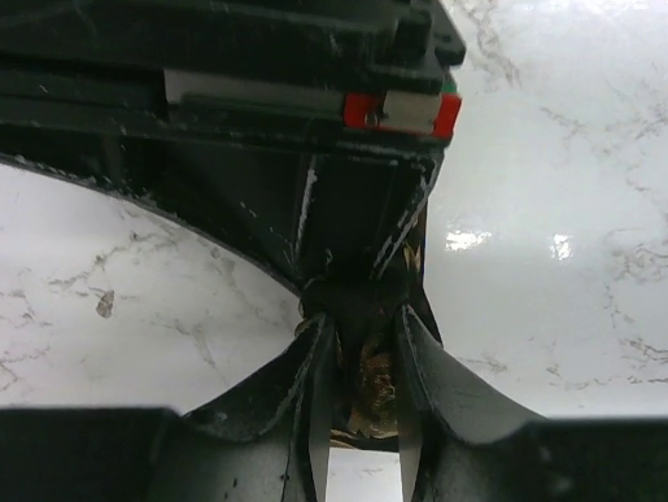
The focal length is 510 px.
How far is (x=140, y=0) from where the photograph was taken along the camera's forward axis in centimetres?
6.9

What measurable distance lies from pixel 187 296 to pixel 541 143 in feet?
0.43

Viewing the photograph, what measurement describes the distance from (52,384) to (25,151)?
132 millimetres

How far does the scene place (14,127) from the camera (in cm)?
9.3

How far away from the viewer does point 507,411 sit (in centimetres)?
7.4

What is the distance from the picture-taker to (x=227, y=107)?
0.09 metres

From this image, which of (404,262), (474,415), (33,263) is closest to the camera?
(474,415)

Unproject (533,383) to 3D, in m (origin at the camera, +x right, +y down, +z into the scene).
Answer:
(0.071, 0.047, 0.175)

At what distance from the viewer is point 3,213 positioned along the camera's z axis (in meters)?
0.19

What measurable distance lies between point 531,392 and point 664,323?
0.05 m

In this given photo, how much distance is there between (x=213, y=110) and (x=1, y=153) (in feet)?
0.13

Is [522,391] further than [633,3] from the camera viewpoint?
Yes

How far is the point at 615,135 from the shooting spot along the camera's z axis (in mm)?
157

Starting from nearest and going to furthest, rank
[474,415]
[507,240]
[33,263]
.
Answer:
[474,415] < [507,240] < [33,263]

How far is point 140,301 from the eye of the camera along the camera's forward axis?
0.19 meters

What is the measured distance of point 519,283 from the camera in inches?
6.67

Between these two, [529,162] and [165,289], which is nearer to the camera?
[529,162]

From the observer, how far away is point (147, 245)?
18.2 cm

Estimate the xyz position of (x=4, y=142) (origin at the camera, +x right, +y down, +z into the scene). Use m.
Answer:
(-0.058, -0.019, 0.093)

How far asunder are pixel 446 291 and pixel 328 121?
0.10 meters

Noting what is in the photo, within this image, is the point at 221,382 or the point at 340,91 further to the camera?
the point at 221,382

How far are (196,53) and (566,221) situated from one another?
13.3 cm

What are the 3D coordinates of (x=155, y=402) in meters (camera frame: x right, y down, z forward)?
(-0.066, 0.056, 0.193)
